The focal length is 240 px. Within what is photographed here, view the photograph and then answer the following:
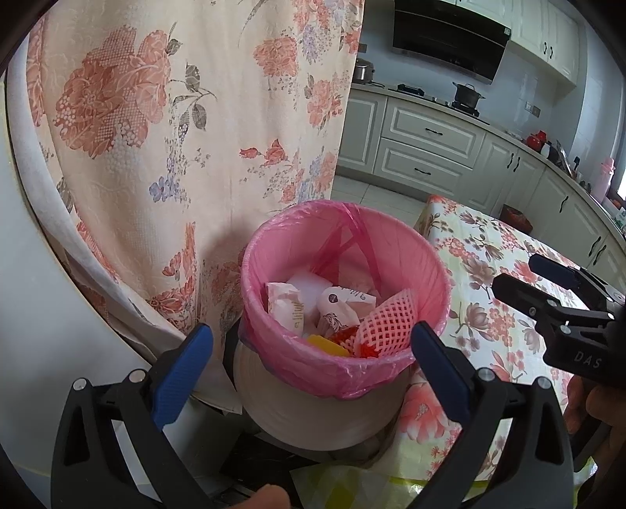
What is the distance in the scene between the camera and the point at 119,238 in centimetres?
14.9

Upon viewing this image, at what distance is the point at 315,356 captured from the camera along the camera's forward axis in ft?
0.58

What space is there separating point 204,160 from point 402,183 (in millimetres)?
1760

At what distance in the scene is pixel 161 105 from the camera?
0.429ft

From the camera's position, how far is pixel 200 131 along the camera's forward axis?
0.21 metres

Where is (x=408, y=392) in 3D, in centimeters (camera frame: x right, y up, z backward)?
(11.4, -15.8, -23.5)

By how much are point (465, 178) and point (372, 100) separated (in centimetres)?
88.7

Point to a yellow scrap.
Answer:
(327,344)

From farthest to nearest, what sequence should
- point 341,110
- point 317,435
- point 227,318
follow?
1. point 341,110
2. point 227,318
3. point 317,435

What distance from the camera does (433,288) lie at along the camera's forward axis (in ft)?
0.89

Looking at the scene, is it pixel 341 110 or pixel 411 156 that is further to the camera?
pixel 411 156

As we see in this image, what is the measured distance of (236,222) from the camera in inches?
13.58

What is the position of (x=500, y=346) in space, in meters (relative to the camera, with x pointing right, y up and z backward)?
(0.284, -0.133, -0.262)

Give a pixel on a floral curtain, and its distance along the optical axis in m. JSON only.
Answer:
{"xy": [176, 137], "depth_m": 0.178}

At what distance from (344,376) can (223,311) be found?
260mm

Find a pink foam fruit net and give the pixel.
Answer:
(387, 323)

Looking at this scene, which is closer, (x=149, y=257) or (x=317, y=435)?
(x=149, y=257)

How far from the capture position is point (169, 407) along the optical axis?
0.06 meters

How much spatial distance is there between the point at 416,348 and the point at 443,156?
5.900 feet

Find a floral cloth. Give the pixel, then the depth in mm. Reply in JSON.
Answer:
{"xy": [489, 274], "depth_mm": 368}

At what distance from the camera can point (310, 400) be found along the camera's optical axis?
32.2 cm

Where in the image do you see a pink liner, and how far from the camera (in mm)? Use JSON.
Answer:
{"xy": [297, 239], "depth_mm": 350}
